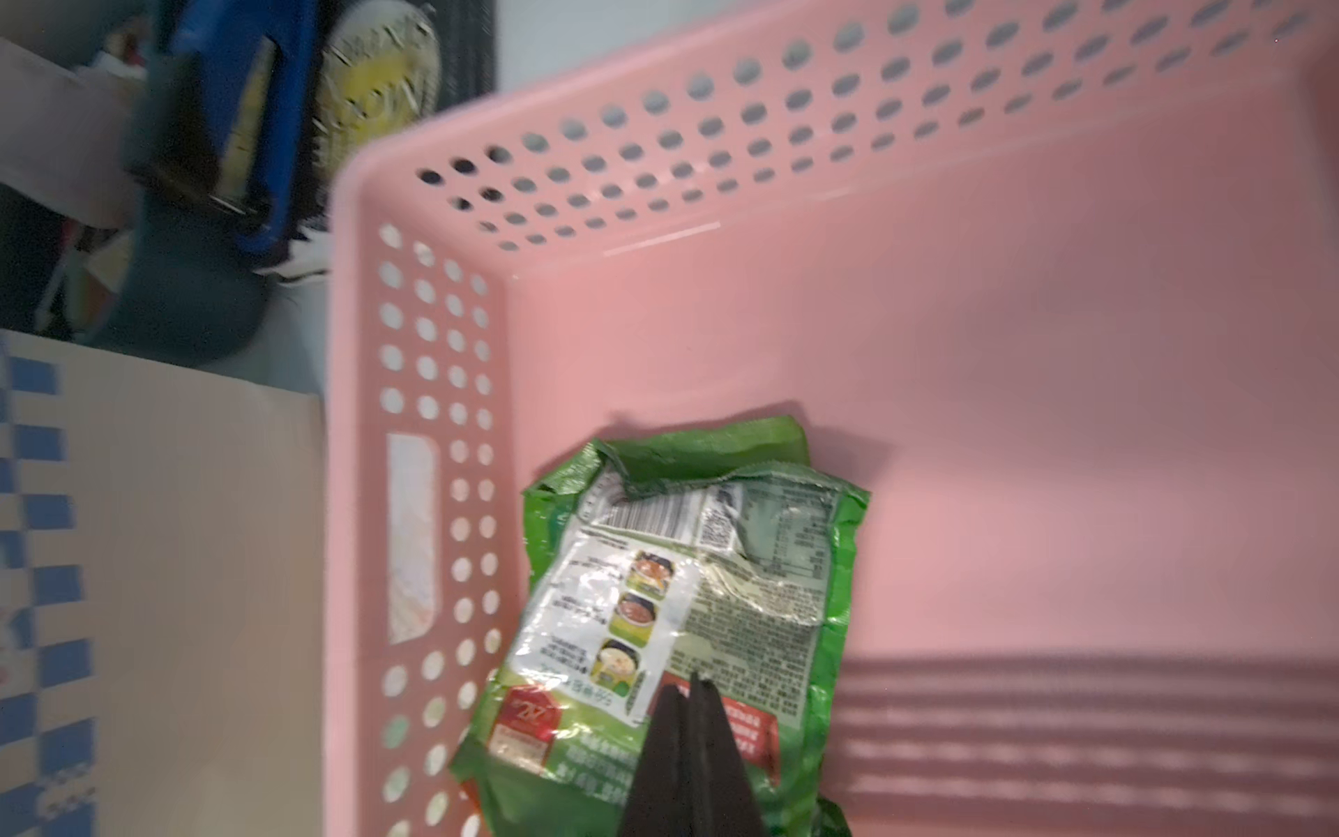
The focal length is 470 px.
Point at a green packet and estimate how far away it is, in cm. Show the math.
Pixel: (690, 536)
Opposite edges: (522, 617), (844, 642)
Size in the image = sqrt((844 - 522)**2 + (642 - 617)**2) = 323 px
Physical size ~ 12.4 cm
Depth = focal length * physical size / size in the image = 470 * 12.4 / 323 = 18.0 cm
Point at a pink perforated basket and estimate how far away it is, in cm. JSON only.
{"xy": [969, 231], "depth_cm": 18.2}
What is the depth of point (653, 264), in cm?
21.9
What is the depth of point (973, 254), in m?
0.18
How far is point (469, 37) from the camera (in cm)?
24.7
